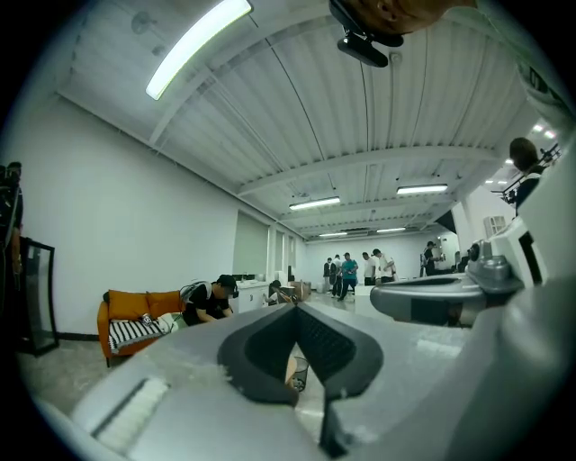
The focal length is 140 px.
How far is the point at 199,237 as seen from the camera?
2057 millimetres

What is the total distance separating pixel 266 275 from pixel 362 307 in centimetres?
263.6

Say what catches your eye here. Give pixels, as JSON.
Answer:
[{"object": "dark mesh bin", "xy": [301, 372]}]

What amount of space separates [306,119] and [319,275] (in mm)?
4877

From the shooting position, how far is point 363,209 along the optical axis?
10.503 ft

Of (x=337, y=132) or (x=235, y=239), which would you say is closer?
(x=337, y=132)

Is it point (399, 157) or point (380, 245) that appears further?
point (380, 245)

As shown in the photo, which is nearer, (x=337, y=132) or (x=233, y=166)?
(x=337, y=132)

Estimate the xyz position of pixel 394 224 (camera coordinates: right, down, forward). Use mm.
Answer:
(3509, -374, 3929)

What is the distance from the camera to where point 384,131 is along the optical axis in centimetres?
133.2

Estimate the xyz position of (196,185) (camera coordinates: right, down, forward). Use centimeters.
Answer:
(-166.6, -88.0, 202.9)

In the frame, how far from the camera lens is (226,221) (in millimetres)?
2619

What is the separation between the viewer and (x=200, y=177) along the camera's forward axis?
2083mm

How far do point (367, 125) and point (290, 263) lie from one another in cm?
443.7

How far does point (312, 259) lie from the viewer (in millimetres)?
5404

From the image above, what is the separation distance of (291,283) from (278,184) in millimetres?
3192

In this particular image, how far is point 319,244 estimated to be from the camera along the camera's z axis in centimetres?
546.9

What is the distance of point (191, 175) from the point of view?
6.306 feet
